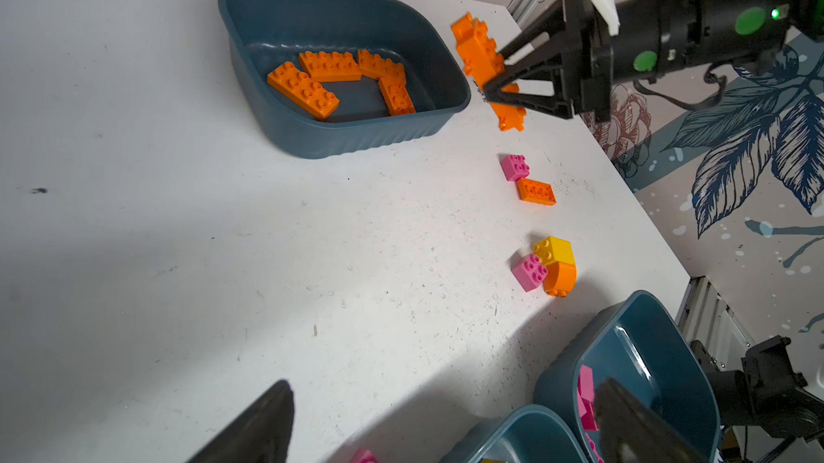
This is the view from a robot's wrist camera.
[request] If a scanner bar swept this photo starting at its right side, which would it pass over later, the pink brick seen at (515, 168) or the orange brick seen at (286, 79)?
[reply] the orange brick
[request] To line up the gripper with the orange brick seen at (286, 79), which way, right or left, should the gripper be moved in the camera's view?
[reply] left
